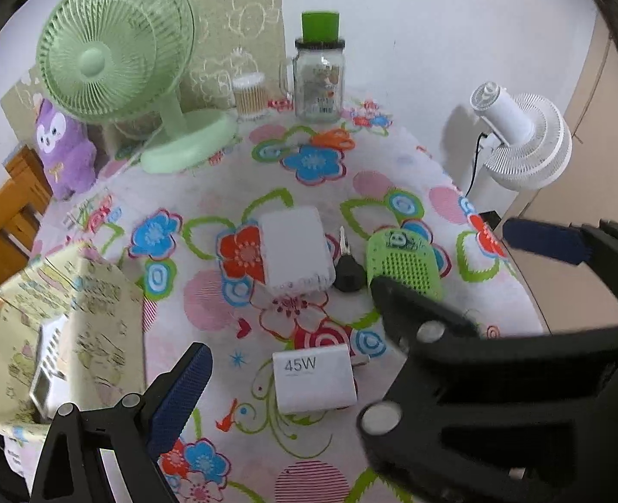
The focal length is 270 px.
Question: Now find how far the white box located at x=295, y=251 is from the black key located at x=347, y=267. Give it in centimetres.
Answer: 5.2 cm.

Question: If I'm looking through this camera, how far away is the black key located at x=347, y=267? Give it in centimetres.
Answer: 24.1 cm.

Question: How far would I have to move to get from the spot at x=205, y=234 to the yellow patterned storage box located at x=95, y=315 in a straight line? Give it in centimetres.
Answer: 15.2 cm.

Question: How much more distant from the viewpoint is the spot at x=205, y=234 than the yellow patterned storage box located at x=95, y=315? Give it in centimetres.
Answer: 13.1 cm.

